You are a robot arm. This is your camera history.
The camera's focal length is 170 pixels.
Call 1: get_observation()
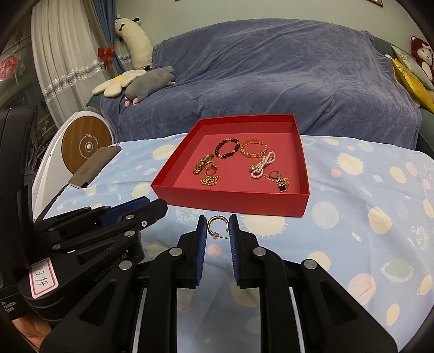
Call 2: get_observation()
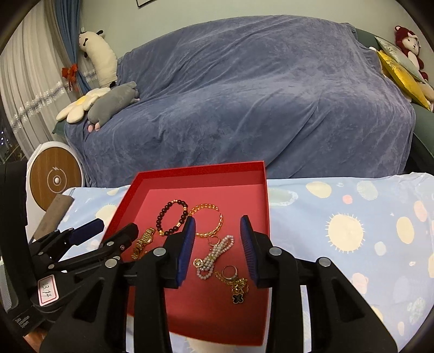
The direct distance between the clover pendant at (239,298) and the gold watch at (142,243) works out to 16.7 centimetres.
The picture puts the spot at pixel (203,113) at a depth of 65.6 centimetres.
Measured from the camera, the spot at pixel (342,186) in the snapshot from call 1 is 22.4 centimetres away.
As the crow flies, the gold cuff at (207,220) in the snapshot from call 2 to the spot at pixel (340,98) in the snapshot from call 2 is 71.5 centimetres.
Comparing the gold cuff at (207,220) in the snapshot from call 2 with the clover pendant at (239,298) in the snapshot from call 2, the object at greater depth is the gold cuff.
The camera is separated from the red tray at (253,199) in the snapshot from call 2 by 26.1 centimetres.
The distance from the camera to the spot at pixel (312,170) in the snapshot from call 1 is 27.0 centimetres.
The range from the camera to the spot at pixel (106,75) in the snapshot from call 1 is 120.7 centimetres.
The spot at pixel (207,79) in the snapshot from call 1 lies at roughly 105.1 centimetres from the camera.
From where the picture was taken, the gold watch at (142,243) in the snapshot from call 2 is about 23.3 centimetres away.
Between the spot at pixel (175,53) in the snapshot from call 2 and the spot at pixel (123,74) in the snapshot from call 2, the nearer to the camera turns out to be the spot at pixel (175,53) in the snapshot from call 2.
